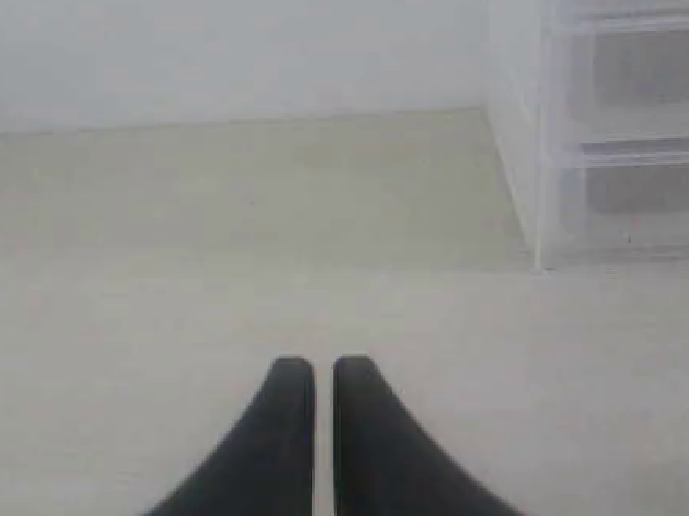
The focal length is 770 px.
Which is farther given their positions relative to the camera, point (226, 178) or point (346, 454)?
point (226, 178)

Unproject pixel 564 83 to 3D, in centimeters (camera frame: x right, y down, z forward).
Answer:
(9.1, -7.2, 32.1)

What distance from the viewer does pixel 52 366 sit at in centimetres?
32.4

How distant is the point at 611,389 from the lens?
0.971ft

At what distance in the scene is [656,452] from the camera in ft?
0.885

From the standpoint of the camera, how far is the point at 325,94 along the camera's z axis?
20.99 inches

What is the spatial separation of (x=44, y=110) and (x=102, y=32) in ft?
0.251

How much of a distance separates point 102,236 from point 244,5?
0.187m

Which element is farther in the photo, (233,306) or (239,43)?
(239,43)

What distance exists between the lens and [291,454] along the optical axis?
0.281ft

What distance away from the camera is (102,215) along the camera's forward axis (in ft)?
1.422

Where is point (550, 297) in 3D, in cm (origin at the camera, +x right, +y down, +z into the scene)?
(9.1, 1.7, 34.7)

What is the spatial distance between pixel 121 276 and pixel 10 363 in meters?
0.070

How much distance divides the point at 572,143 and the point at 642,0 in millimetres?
65

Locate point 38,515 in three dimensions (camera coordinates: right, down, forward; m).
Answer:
(-0.102, 0.086, 0.260)

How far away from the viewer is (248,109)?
0.540m

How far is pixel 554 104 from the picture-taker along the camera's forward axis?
326 millimetres

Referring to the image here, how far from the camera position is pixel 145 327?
1.127ft

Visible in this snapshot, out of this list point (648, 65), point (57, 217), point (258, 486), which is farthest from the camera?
point (57, 217)

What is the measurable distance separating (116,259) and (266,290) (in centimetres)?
8.7

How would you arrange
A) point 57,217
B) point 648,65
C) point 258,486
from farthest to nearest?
point 57,217
point 648,65
point 258,486

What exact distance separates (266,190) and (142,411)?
0.183 metres

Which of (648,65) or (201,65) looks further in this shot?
(201,65)
